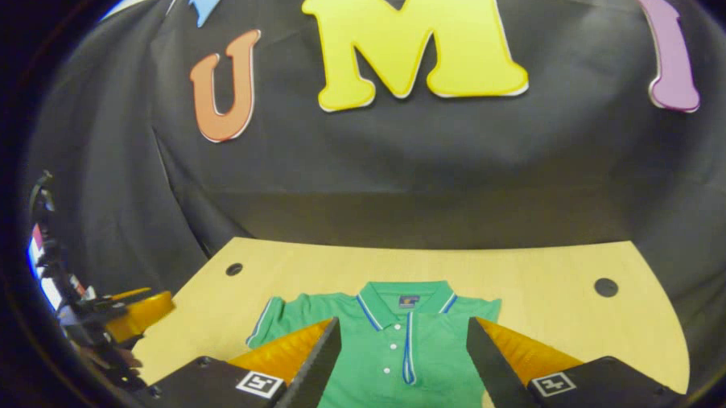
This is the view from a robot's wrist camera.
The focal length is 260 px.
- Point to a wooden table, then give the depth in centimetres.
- 554,292, 34.0 cm
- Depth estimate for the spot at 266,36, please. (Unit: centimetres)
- 39.8 cm
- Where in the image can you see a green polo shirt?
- 386,389
